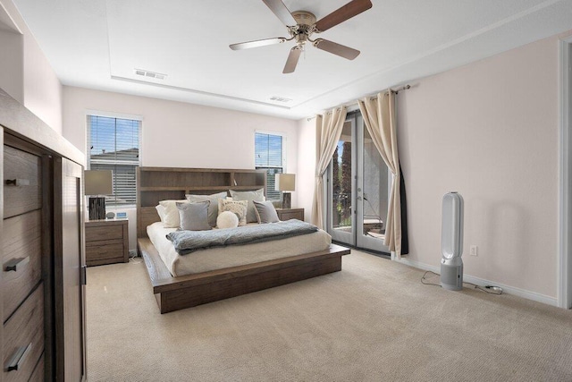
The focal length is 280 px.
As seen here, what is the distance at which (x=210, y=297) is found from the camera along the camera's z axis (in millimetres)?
2820

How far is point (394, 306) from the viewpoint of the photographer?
2.78 m

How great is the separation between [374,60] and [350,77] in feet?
1.89

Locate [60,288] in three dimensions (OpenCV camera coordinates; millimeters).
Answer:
(-721, 311, 908)

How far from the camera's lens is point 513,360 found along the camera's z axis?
76.8 inches

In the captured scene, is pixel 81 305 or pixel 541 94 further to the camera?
pixel 541 94

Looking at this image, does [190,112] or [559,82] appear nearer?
[559,82]

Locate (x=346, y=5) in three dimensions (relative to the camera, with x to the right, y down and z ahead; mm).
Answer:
(441, -1353, 2078)

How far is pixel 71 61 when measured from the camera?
3377 mm

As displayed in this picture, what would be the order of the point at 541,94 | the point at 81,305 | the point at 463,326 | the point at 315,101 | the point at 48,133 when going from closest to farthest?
the point at 48,133 → the point at 81,305 → the point at 463,326 → the point at 541,94 → the point at 315,101

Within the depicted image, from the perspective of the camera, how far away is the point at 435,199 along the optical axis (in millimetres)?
3836

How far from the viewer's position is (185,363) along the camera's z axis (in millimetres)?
1914

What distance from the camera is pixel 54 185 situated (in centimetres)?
91

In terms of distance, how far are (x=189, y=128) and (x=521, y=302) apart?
5.22m

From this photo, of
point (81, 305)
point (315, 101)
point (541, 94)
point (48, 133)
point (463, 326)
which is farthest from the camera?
point (315, 101)

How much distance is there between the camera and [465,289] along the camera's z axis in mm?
3242

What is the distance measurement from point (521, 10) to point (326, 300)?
3136mm

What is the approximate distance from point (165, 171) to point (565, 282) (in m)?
5.31

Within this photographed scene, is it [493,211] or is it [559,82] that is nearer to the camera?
[559,82]

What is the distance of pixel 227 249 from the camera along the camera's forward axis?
9.80ft

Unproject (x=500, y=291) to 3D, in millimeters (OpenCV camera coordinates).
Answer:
(2354, 1101, 3125)

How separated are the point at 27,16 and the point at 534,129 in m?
4.93

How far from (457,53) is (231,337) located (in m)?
3.69
